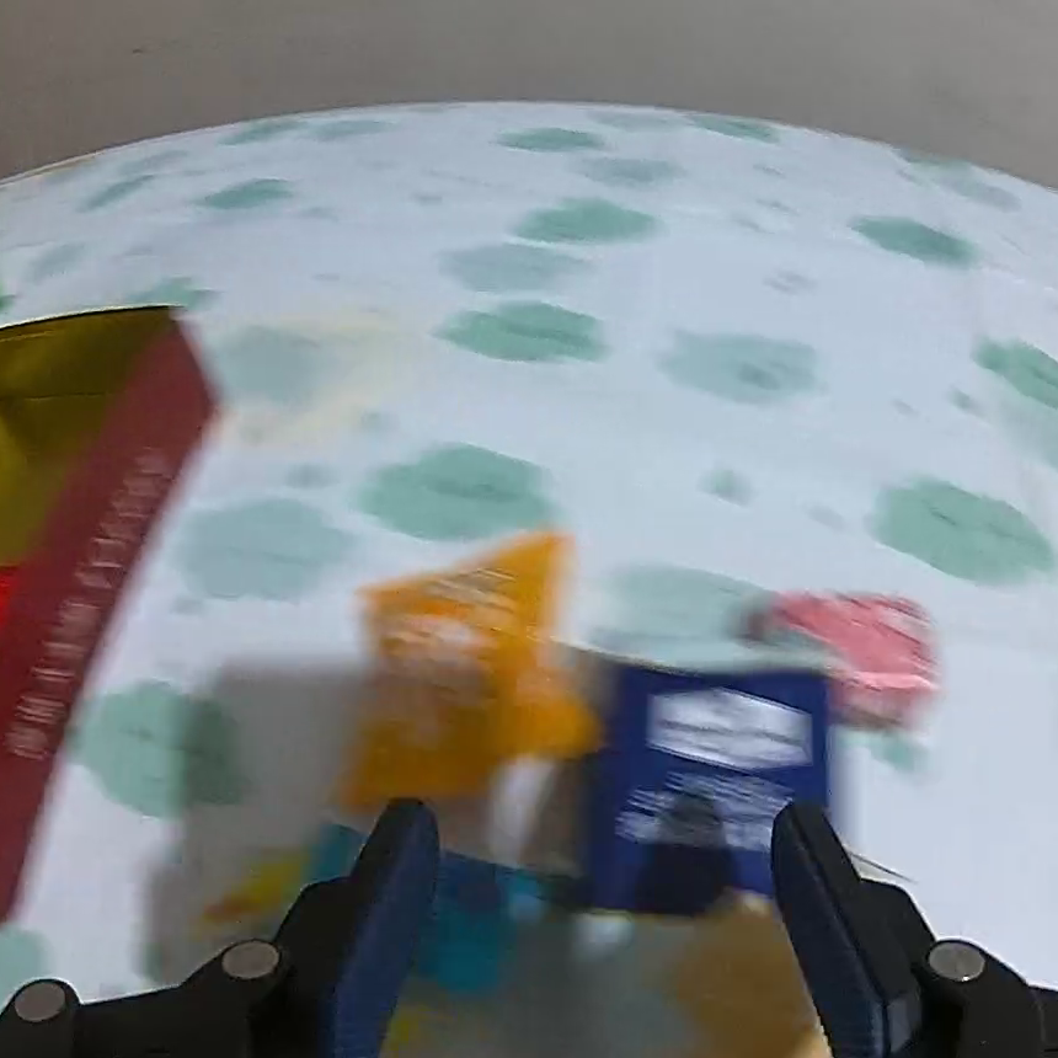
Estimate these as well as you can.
the dark blue soda cracker pack at pixel (700, 758) span across: 5.1 cm
depth at the red snack packet at pixel (877, 641): 19.6 cm
